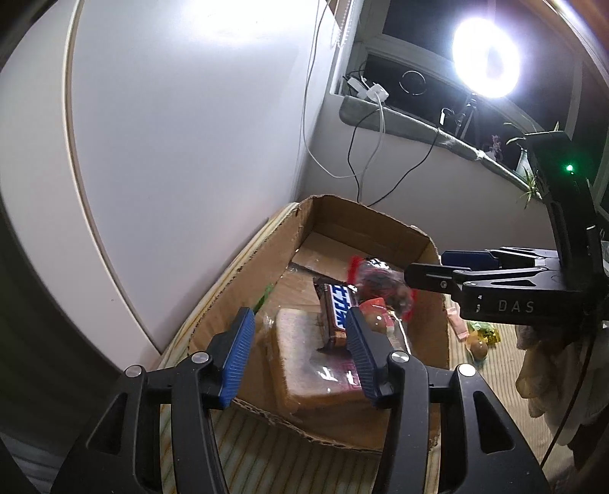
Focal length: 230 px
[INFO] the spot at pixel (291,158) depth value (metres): 0.461
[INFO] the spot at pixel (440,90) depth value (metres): 1.081
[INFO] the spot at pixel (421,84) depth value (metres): 1.145
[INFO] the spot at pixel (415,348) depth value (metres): 0.195
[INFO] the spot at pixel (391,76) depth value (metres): 1.202
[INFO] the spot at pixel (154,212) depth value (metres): 0.136
